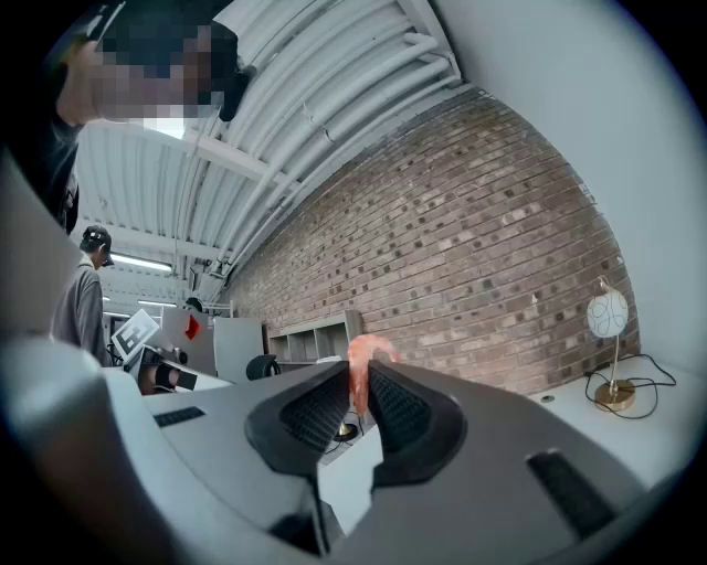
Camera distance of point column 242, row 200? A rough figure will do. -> Looks like 1.76 m.
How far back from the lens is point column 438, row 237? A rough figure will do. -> It's roughly 0.77 m from the lens.
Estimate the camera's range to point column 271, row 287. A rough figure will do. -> Around 1.75 m.
